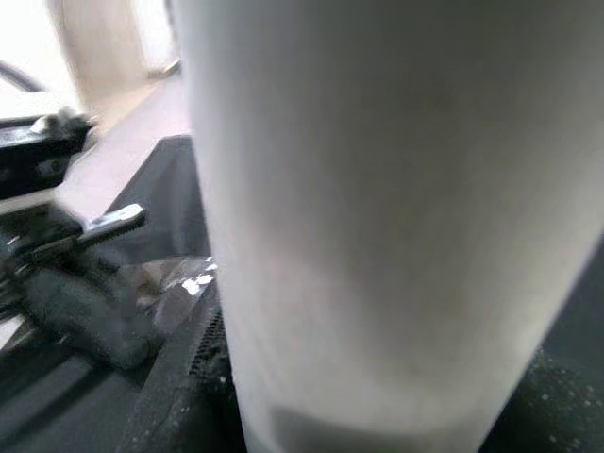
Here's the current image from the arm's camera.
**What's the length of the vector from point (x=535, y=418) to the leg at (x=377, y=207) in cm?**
Approx. 4.7 cm

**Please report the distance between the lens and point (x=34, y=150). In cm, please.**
Approx. 17.2 cm

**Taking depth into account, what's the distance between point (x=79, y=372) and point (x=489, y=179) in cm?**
Approx. 20.1 cm

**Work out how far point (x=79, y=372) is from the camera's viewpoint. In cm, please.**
Approx. 17.9 cm

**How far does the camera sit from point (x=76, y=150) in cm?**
Approx. 18.8 cm

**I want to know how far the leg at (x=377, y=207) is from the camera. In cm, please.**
Approx. 4.5 cm

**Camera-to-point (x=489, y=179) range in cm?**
Approx. 4.2 cm

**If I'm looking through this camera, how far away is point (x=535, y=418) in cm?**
Approx. 6.1 cm

